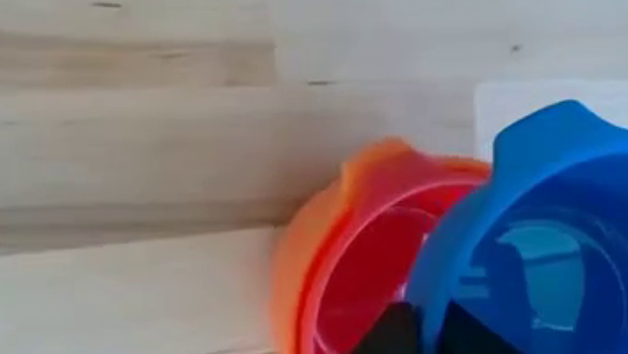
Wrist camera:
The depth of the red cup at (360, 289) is 18.0 centimeters.
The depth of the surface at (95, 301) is 17.1 centimeters.
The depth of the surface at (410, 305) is 9.9 centimeters.
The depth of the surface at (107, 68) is 17.1 centimeters.
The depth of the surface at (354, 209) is 14.1 centimeters.
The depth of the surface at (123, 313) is 17.3 centimeters.
